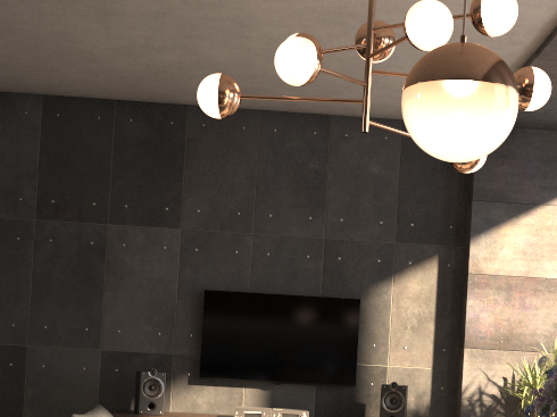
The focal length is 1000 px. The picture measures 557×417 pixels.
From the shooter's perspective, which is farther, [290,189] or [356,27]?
[290,189]

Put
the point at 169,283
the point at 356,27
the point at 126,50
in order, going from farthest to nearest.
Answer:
the point at 169,283
the point at 126,50
the point at 356,27

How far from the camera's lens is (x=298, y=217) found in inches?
327

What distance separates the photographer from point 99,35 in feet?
22.1

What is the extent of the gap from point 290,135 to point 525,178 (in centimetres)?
195

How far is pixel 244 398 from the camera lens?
8.08 m

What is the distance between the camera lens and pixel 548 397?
6.58ft

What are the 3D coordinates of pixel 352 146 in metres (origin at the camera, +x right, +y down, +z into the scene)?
(0.62, -0.51, 8.38)

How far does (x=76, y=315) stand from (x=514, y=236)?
3594 millimetres

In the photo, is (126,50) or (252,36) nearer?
(252,36)

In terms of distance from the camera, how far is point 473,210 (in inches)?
319

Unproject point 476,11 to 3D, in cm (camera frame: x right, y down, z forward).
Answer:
(78, -77, 404)

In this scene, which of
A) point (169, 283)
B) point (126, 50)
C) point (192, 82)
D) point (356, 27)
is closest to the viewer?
point (356, 27)

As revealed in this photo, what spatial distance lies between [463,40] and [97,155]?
21.4ft

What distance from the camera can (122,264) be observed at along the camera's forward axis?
8243 millimetres

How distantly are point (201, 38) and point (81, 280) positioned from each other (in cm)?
255

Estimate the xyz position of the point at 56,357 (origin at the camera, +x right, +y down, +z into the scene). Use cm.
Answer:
(-179, 120, 813)

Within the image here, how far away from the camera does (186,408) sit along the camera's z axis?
8078mm

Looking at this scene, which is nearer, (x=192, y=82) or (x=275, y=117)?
(x=192, y=82)

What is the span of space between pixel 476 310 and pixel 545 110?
1.65 meters

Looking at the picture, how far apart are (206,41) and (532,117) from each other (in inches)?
106

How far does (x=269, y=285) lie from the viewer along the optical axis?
324 inches

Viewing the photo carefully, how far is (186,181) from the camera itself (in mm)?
8332
